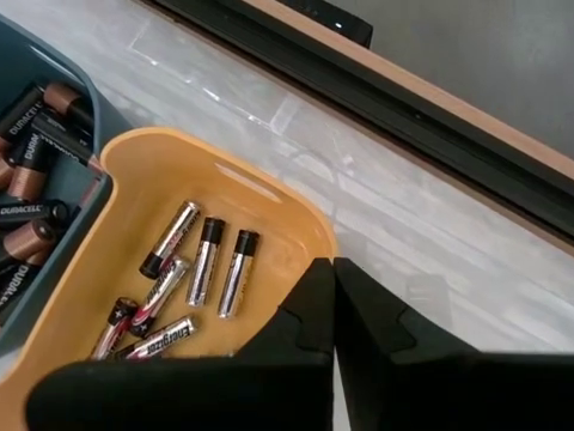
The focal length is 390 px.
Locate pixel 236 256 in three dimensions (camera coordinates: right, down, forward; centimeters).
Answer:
(-2.4, 2.0, 18.6)

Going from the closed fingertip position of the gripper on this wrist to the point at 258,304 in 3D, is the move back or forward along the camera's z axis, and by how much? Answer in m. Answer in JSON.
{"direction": "forward", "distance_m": 0.080}

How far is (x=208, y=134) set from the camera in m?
0.207

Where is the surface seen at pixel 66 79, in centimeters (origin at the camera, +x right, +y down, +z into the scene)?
(-11.2, -6.9, 19.5)

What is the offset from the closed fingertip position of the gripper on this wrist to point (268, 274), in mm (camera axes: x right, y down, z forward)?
(-21, 11, 81)

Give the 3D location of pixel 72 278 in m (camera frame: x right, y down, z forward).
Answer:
(-0.093, 0.027, 0.168)

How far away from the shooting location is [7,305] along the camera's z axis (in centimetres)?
18.3

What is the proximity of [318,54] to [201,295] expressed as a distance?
131mm

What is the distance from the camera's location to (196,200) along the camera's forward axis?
0.195m

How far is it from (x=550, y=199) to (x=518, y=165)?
0.072 feet

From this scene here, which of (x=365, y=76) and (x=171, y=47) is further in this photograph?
(x=171, y=47)

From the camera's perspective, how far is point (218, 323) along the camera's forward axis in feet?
0.624

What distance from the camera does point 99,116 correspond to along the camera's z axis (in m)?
0.154

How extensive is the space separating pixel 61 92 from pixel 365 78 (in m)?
0.155

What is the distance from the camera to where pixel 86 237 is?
16.7cm

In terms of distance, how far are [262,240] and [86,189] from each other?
9.7 centimetres

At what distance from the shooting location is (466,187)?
188 millimetres

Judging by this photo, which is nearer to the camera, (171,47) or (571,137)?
(171,47)

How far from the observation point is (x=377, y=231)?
7.50 inches

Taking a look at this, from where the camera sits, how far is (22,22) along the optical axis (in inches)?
8.99

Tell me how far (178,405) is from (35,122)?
215 millimetres

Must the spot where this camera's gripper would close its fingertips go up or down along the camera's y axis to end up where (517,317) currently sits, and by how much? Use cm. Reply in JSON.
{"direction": "down", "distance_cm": 3.0}

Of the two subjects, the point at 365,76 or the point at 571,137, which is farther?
the point at 571,137

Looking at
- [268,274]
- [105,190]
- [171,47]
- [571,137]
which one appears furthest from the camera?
[571,137]

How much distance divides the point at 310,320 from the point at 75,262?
13.4 centimetres

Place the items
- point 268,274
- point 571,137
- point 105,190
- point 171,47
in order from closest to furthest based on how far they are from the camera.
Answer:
point 105,190
point 268,274
point 171,47
point 571,137

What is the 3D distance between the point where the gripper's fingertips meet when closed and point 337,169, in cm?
9.8
